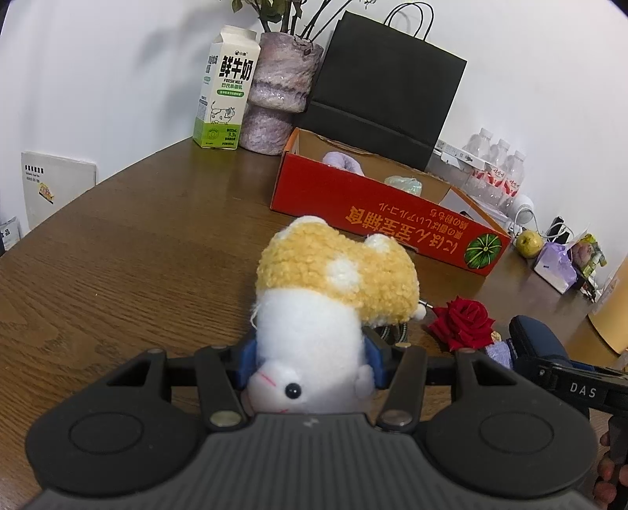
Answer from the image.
What depth would a depth sensor at the camera report for the milk carton located at <226, 88>? Answer in cm. Answer: 42.4 cm
What depth would a depth sensor at the camera report for the point at <340, 41>? Answer in cm. Answer: 41.8 cm
What depth would a depth sensor at the camera report for the point at <103, 254>? Answer in cm. Answer: 18.7 cm
What depth would a depth sensor at the camera report for the point at <385, 176>? Answer in cm. Answer: 52.2 cm
What depth would a depth sensor at the camera report for the point at <232, 452>? Answer in cm. Answer: 4.7 cm
What depth would a depth sensor at the camera report for the point at <442, 32>? Answer in cm. Answer: 45.8 cm
From where this photo was taken, how far away is the point at <515, 204>? Answer in cm. Answer: 61.4 cm
how far the milk carton located at <226, 88> from the point at <232, 452>
Answer in cm. Answer: 52.0 cm
